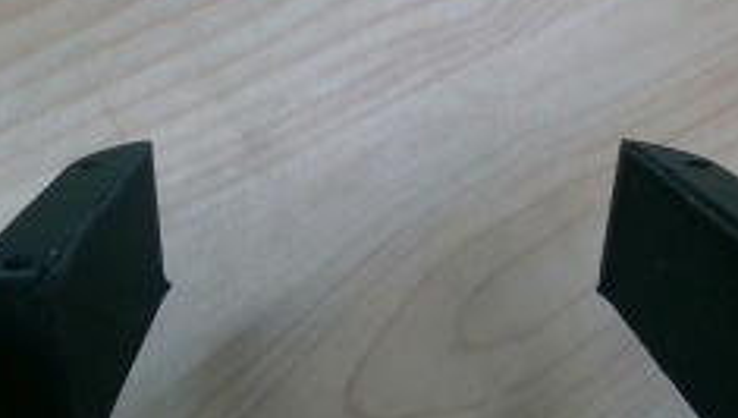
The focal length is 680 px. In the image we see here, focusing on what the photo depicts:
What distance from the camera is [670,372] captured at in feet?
0.325

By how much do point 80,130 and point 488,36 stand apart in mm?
87

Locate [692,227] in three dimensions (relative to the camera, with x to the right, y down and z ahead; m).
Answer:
(0.039, 0.002, 0.085)

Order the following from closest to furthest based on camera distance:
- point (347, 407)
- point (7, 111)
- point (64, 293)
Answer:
point (64, 293) → point (347, 407) → point (7, 111)

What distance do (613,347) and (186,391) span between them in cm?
7.3

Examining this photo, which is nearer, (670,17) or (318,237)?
(318,237)

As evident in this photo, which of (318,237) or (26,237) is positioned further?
(318,237)

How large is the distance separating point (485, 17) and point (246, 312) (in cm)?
8.0

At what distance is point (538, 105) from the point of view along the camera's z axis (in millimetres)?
138

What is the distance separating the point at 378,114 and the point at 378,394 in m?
0.054

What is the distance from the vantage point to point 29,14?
0.480 feet

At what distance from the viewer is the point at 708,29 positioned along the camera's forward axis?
14.6 centimetres

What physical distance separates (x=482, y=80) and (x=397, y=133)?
0.022m

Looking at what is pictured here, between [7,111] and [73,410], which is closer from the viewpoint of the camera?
[73,410]

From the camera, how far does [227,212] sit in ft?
0.419

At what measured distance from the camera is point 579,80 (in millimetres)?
140

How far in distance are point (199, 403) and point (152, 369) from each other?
0.010m

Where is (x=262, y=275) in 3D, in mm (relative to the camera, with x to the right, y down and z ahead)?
(-19, 12, 123)

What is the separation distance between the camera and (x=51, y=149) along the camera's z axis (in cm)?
13.2

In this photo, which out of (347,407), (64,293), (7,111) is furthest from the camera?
(7,111)

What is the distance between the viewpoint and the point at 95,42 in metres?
0.143

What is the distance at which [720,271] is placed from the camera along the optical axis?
81 mm

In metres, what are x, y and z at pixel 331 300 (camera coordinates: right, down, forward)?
(-0.007, 0.016, 0.121)
